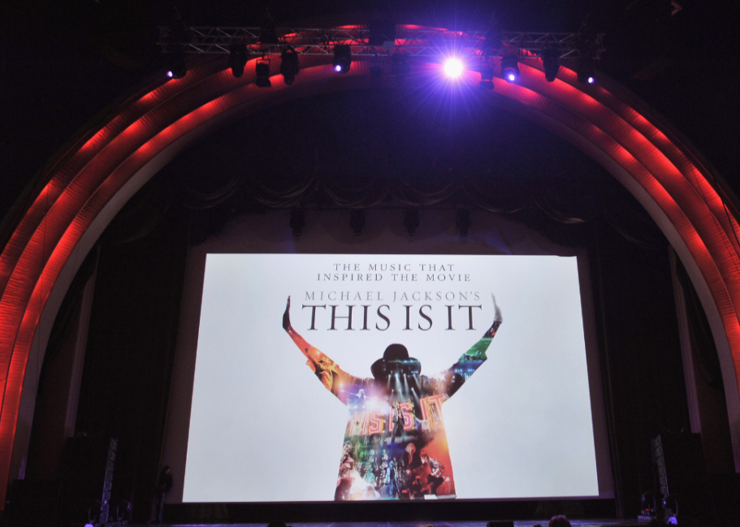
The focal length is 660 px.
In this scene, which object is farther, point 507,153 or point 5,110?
point 507,153

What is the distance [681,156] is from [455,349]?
3.63m

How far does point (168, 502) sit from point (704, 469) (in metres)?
6.38

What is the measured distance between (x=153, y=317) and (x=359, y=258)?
9.39 ft

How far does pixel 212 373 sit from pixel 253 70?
153 inches

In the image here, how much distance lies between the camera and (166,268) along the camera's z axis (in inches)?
355

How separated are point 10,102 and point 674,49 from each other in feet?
24.9

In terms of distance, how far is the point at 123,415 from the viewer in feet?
27.8

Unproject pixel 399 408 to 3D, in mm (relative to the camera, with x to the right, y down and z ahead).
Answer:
(370, 1826, 8356)

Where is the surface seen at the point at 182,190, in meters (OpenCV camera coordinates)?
(-2.46, -0.96, 8.65)

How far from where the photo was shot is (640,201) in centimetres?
851

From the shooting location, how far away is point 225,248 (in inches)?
362

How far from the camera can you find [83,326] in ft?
28.3

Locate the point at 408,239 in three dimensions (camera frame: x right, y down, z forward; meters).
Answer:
(0.54, -0.33, 9.19)

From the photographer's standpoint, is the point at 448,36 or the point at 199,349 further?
the point at 199,349

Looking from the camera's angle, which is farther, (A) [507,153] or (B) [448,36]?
(A) [507,153]

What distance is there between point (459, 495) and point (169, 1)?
22.1ft

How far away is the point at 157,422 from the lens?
8.39 meters

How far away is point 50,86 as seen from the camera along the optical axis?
774cm

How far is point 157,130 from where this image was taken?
26.6 feet

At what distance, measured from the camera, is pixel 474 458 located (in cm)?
821
